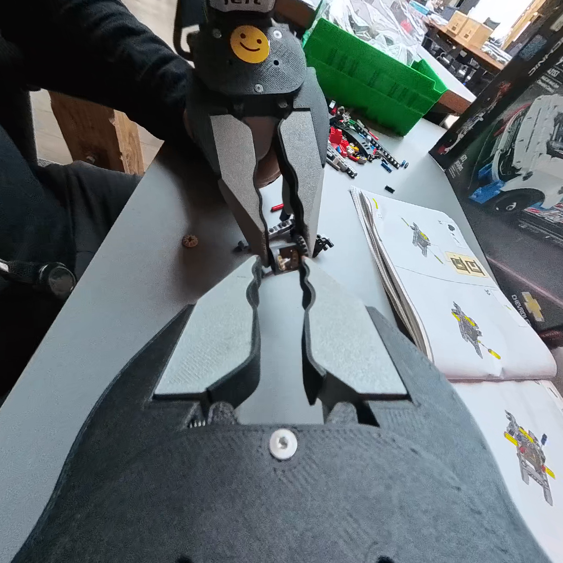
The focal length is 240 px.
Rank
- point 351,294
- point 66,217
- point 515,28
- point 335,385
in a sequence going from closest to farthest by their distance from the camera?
1. point 335,385
2. point 351,294
3. point 66,217
4. point 515,28

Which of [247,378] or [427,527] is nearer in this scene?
[427,527]

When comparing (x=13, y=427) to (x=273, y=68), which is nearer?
(x=13, y=427)

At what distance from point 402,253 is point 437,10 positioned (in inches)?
239.28

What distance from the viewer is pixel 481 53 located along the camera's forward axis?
2.133 meters

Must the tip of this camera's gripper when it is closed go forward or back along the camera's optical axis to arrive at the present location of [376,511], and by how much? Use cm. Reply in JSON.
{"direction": "back", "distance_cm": 11.2}

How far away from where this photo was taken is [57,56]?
229 millimetres

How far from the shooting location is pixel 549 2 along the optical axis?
123.09 inches

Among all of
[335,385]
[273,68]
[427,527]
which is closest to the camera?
[427,527]

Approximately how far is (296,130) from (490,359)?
0.280m

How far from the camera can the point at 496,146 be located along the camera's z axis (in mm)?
415

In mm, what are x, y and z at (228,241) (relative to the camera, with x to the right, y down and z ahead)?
(-49, -37, 220)

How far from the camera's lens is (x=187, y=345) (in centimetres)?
7.7

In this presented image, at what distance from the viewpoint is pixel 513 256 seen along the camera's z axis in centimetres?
33.8

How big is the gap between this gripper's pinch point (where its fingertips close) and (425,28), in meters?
0.781

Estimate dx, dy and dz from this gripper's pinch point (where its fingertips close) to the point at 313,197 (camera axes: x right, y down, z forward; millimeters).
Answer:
(22, -43, 7)

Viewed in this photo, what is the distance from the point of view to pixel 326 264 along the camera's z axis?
9.75 inches

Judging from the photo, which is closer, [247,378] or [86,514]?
[86,514]

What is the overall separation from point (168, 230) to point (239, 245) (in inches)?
2.43

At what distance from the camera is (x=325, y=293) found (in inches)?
4.00

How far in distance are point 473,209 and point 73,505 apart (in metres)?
0.562

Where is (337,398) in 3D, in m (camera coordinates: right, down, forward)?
(0.016, 0.033, 0.068)

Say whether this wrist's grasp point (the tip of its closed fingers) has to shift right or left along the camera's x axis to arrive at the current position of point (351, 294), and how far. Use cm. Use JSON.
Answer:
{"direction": "right", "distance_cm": 3.1}

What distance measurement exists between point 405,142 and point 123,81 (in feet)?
1.746

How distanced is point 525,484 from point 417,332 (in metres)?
0.137

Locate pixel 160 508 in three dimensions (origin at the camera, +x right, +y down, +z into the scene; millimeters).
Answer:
(-21, 40, 41)

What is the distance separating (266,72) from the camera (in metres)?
0.155
